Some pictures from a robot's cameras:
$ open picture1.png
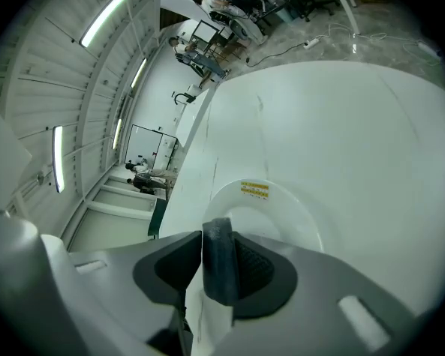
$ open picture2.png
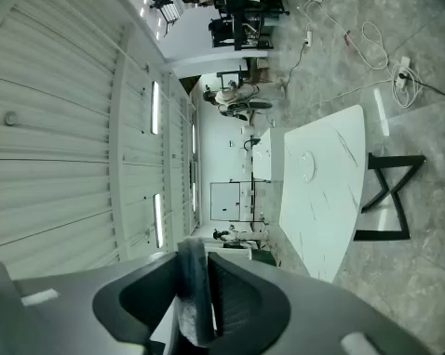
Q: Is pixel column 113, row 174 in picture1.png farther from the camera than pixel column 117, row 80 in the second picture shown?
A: Yes.
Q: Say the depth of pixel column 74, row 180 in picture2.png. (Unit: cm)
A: 119 cm.
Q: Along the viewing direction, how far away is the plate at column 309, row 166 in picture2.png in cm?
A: 75 cm.
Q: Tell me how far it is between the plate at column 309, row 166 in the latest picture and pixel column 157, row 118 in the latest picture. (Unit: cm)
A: 391 cm.
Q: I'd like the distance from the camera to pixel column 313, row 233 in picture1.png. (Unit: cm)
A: 7 cm.
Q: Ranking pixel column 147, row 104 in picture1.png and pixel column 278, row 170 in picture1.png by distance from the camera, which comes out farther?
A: Pixel column 147, row 104 in picture1.png.
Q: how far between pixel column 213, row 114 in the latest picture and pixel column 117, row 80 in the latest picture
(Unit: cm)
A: 428 cm.
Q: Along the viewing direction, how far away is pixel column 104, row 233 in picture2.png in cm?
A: 163 cm.
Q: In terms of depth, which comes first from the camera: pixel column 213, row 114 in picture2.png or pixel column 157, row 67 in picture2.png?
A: Pixel column 157, row 67 in picture2.png.
